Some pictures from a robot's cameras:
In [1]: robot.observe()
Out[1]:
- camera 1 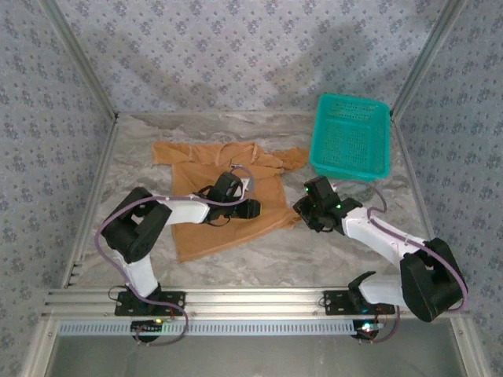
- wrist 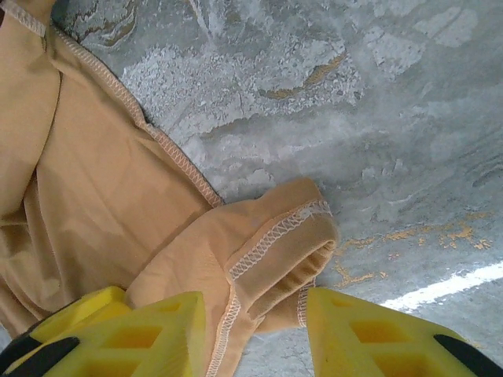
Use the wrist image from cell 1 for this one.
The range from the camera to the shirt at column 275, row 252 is 12.0 centimetres.
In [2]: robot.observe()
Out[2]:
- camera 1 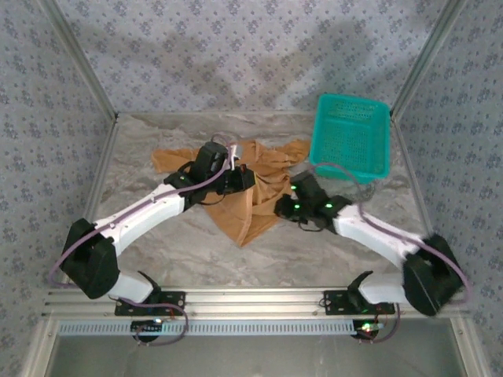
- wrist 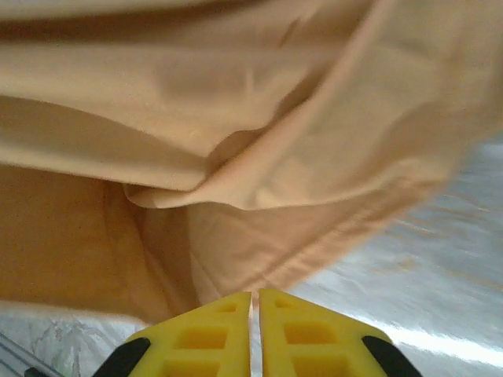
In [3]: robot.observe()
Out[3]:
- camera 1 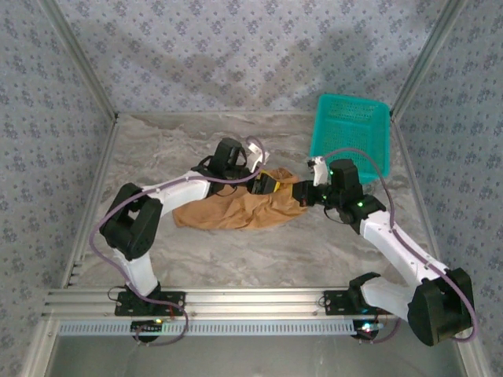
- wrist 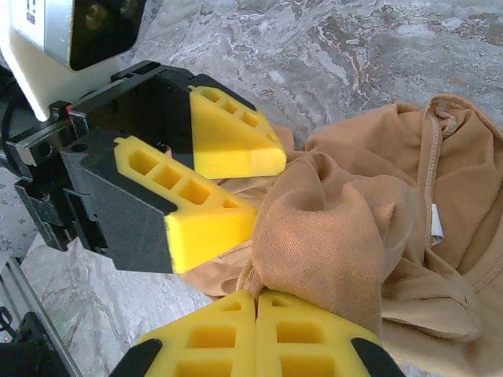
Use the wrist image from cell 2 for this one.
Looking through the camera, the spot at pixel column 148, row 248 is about 27.3 centimetres away.
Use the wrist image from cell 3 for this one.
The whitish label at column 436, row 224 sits 22.3 centimetres from the camera.
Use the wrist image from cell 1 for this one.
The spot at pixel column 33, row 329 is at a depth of 20.8 centimetres.
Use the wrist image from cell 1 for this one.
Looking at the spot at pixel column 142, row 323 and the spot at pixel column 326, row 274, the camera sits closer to the spot at pixel column 142, row 323.
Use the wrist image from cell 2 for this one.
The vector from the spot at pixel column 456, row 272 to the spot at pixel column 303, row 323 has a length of 11.4 centimetres.
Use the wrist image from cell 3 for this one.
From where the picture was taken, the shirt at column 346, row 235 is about 8.6 centimetres away.
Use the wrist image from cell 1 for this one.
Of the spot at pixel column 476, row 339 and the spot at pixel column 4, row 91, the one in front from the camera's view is the spot at pixel column 476, row 339.
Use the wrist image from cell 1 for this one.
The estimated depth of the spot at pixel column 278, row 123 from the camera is 13.6 centimetres.
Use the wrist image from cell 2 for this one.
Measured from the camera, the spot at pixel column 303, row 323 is 7.1 centimetres away.
